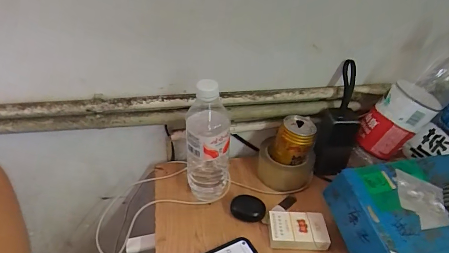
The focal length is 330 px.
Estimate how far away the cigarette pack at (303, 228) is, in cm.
52.3
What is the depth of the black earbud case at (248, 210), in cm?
55.6
